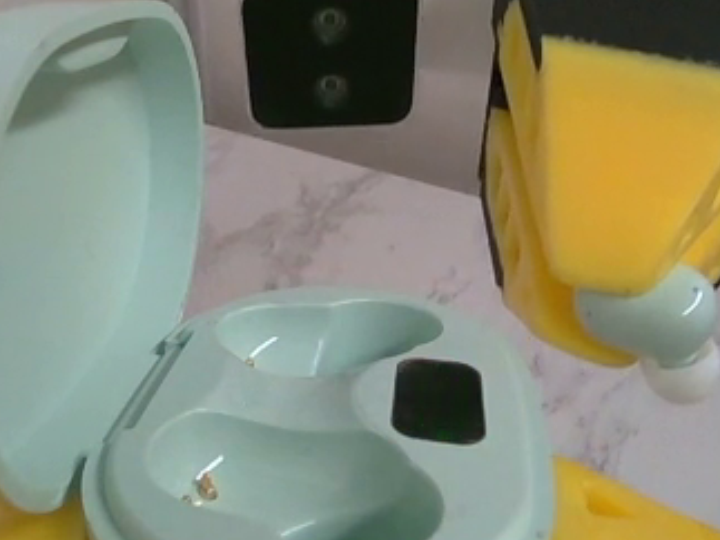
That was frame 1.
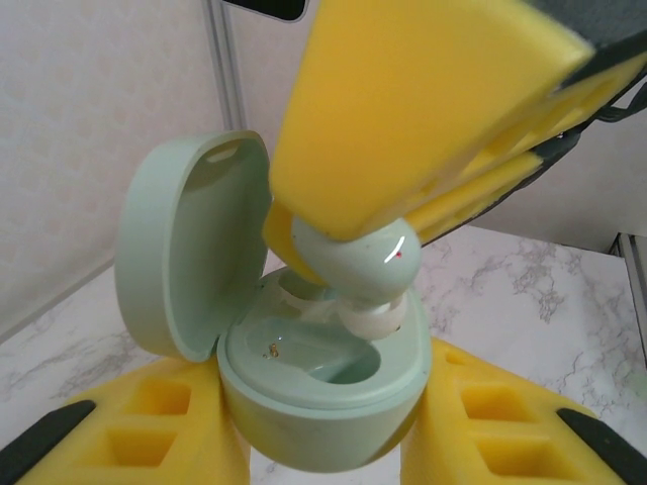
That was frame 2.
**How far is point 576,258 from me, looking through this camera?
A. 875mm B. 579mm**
B

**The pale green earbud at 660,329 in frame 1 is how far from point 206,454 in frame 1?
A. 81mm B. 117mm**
A

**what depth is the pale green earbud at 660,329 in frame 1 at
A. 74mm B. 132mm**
B

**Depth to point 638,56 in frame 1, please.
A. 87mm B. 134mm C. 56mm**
B

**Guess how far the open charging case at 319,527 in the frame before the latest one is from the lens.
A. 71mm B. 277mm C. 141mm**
A

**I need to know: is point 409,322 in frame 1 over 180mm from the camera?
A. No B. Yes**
A

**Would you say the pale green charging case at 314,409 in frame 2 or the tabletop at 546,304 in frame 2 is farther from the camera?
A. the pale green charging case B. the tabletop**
B

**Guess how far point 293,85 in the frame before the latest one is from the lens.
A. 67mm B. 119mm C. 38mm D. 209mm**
D

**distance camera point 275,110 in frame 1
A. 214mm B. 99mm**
A

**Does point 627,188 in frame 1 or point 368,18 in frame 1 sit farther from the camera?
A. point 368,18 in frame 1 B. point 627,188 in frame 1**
A

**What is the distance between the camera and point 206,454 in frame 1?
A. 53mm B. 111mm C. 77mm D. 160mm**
C

